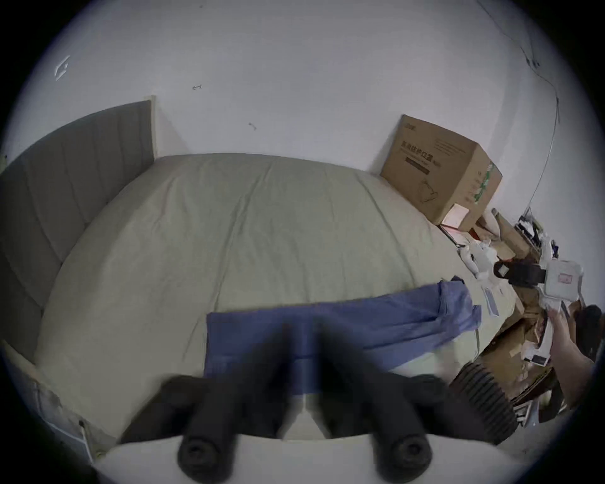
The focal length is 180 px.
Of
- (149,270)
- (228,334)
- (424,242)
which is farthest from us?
(424,242)

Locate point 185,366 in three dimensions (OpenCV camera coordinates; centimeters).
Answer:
(-17.2, 18.1, 18.4)

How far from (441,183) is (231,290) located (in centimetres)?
101.7

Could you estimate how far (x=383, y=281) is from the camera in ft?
1.30

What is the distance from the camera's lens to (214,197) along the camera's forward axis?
509 millimetres

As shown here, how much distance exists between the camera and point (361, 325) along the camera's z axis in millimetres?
288

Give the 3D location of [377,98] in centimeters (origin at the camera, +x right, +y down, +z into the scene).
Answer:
(45.5, -88.8, 80.1)

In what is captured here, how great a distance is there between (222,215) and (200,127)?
71.5 cm

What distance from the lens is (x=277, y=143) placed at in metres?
0.93

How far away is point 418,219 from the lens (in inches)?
29.42

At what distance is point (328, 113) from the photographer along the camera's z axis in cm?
85.0

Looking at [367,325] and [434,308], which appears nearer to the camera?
[367,325]

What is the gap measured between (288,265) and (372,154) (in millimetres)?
1093

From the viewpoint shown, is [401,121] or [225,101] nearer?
[225,101]

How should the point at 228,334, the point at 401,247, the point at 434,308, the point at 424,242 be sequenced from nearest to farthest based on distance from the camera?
the point at 228,334, the point at 434,308, the point at 401,247, the point at 424,242

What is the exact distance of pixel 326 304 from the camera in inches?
12.48

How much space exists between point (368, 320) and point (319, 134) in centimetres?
101.0

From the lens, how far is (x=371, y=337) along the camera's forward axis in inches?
10.73

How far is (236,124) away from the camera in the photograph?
794 mm

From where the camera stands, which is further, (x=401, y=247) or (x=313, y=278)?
(x=401, y=247)

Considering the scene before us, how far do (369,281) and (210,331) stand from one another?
336mm

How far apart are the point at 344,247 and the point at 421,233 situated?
431 millimetres

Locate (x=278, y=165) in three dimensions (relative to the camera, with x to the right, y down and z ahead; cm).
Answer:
(-11.9, -37.9, 82.6)
